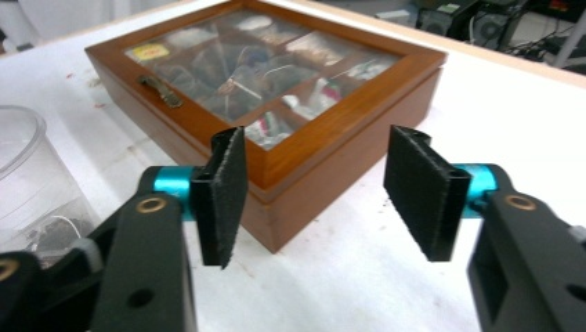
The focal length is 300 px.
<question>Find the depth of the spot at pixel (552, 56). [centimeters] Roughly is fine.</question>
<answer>167cm</answer>
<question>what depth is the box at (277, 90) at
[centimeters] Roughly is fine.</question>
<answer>23cm</answer>
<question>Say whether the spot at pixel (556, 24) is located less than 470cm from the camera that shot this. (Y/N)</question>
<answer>Y</answer>
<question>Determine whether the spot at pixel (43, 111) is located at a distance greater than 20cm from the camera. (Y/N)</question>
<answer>Y</answer>
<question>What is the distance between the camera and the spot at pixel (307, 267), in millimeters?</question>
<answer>183mm</answer>
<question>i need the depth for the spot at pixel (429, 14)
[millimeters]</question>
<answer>1364mm</answer>
